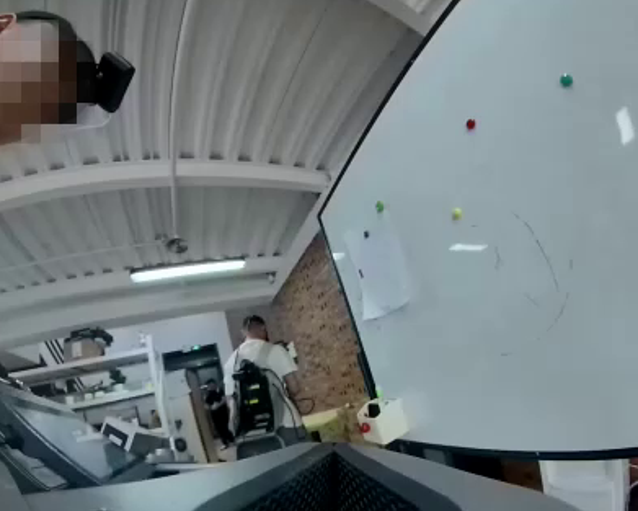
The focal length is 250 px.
- I'm trying to figure out if pixel (152, 247) or pixel (266, 133) is closer to the camera. Which?
= pixel (266, 133)
- For this image, determine the depth of pixel (209, 438). Give it in feet. No need to be exact. Digits only.
= 11
- How far off is pixel (186, 328) from whoever took this picture (feet)? No need to be exact. Digits only.
= 13
- Please tell me the depth of pixel (116, 325) as seen from the camera. Give it in feet. No need to be exact. Digits only.
= 11
- Is pixel (315, 172) more distant from the camera than 4ft?
= yes
- Camera distance of pixel (149, 173) (feet)? No need to be exact. Digits only.
= 6
